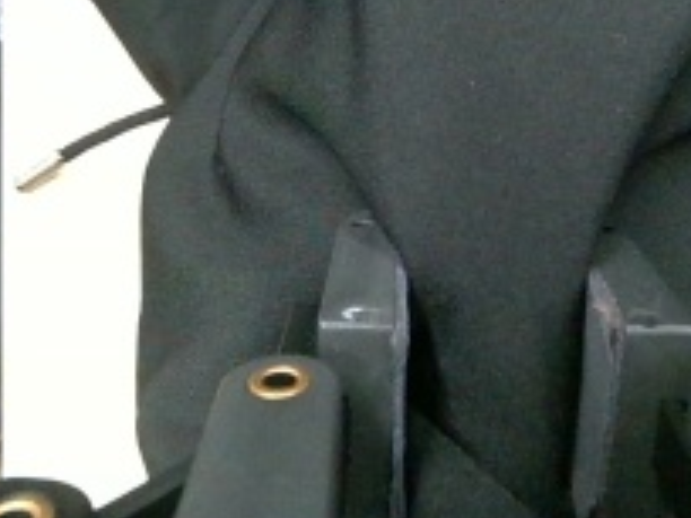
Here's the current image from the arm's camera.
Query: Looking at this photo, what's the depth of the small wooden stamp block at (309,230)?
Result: I'd need a view that shows the small wooden stamp block, and this one doesn't.
Query: Point to the fabric, then give the depth in m.
Result: (499,59), 0.083 m
